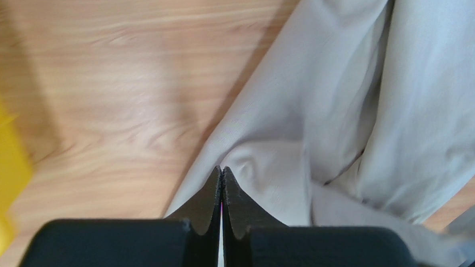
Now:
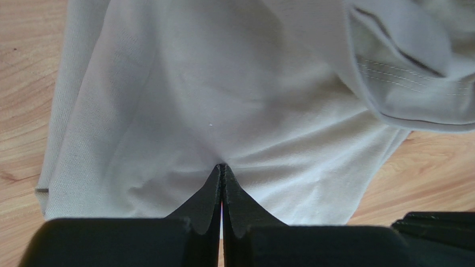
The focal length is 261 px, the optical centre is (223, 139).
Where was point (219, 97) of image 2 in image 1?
hidden
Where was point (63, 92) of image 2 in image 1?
hidden
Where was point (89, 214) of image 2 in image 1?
out of view
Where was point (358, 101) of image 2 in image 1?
hidden
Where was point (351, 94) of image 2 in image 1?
hidden
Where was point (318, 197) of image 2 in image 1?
out of view
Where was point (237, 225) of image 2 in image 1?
on the gripper
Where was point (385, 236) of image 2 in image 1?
on the gripper
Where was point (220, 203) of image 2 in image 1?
on the gripper
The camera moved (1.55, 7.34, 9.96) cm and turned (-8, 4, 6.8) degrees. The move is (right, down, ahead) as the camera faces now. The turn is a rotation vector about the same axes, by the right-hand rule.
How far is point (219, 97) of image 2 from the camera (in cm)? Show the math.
Match in image 1: hidden, so can't triangulate
Depth by eye ≈ 13.8 cm
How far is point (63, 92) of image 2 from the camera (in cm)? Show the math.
Match in image 1: hidden, so can't triangulate
Depth by eye ≈ 12.2 cm
